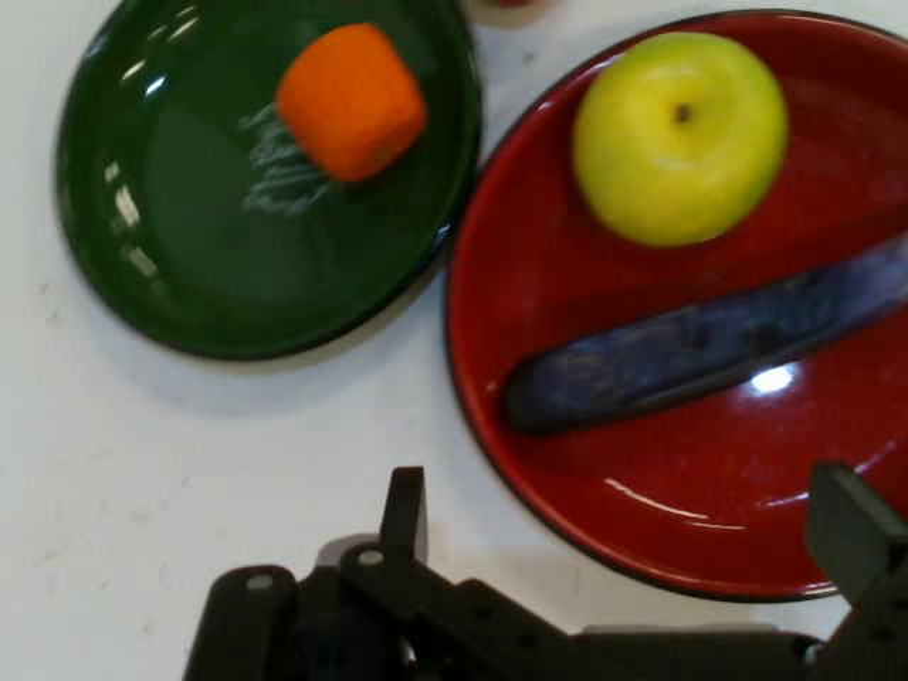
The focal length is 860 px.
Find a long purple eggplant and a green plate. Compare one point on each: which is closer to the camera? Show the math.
Long purple eggplant: pixel (673, 358), depth ~ 34.9 cm
Green plate: pixel (219, 241), depth ~ 44.6 cm
Depths: 34.9 < 44.6
Closer to the camera: long purple eggplant
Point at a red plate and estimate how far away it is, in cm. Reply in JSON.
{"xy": [685, 497], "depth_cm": 37.1}
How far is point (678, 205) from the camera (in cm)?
33.8
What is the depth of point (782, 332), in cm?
34.3
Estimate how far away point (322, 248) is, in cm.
43.2
